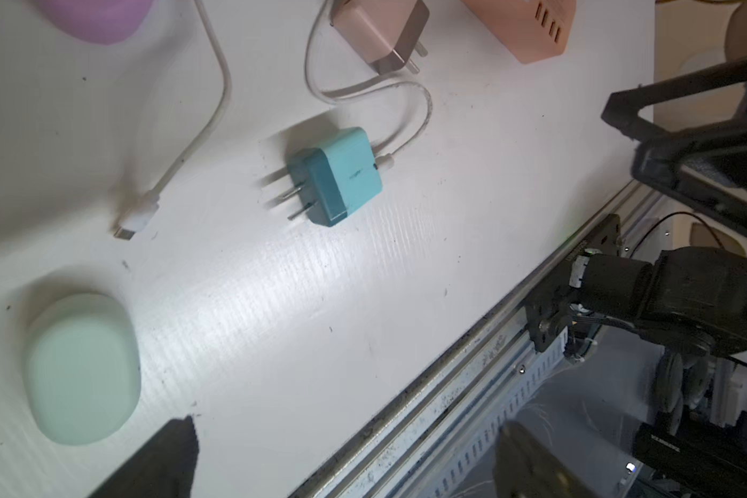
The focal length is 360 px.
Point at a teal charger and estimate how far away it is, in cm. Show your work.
Position in the image: (333, 173)
Endpoints: (300, 196), (375, 160)
Apparent span = sqrt((375 - 300)^2 + (196 - 160)^2) = 83 px
True span: about 4.9 cm
Distance = focal length * true span / apparent span = 360 * 4.9 / 83 = 21.3 cm
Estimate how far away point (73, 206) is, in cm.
15.8
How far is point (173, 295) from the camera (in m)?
0.186
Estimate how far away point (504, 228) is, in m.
0.336
